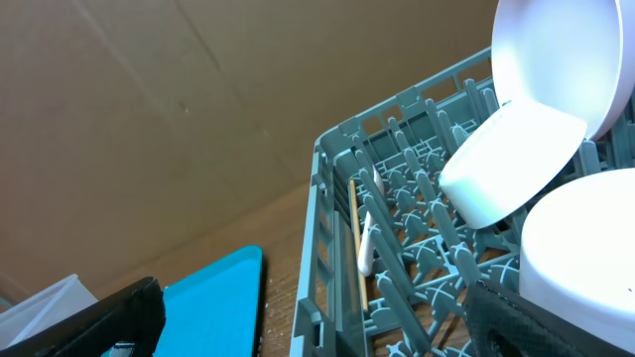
Relative to the jaws, the side-to-side position of the thin tan stick at 351,188 is 5.1 cm right.
The gap from the gripper tips to the small white bowl at 517,152 is around 21.4 cm.
Ignoring sideways offset, the thin tan stick at 351,188 is ahead of the fingertips along the approach axis by 34.5 cm.
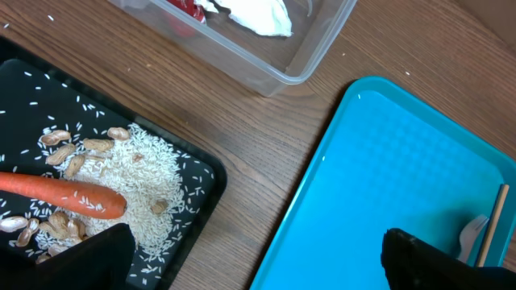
Relative to the jaws, the side-to-side position of the teal tray at 405,173 is 19.8 cm right.
The gap from the gripper tips to the black tray at 24,119 is around 30.1 cm.
Ignoring sideways offset, the teal tray at 405,173 is ahead of the fingertips along the approach axis by 22.9 cm.
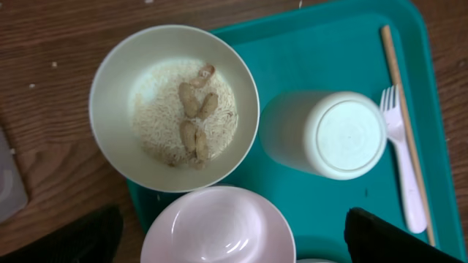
Relative to the jaws, the side-to-side position of the white bowl at 161,43 is 5.6 cm left.
Ignoring sideways offset, the white bowl at 161,43 is ahead of the fingertips along the approach axis by 12.2 cm.
